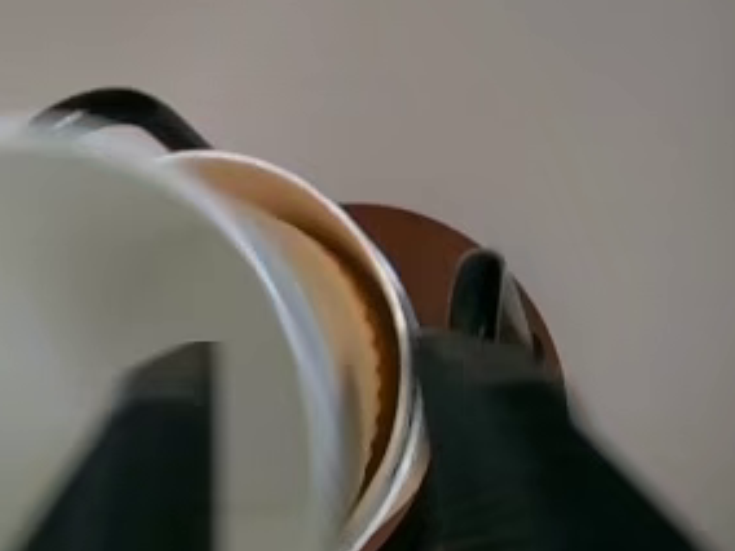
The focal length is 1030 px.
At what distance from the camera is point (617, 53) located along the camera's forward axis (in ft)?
0.879

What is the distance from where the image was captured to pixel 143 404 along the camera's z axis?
8.3cm

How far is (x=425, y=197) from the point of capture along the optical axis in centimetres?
26.5

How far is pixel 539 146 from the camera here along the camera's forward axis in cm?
26.6

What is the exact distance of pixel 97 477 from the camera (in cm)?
7.4

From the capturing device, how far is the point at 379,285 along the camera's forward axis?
0.135 metres
